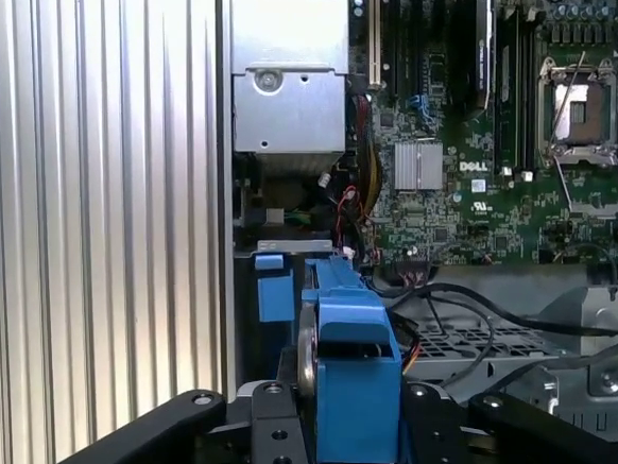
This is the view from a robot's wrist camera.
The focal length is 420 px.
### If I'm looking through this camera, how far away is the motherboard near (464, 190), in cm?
The camera is 39.2 cm from the motherboard near (464, 190).

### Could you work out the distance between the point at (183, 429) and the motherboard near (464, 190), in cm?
Best guess: 35.4 cm.

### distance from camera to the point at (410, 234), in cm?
38.9 cm.

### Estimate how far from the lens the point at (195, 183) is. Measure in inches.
15.8 in, roughly.

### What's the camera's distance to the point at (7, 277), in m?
That's 0.395 m.

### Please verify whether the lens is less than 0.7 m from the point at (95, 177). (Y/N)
Y

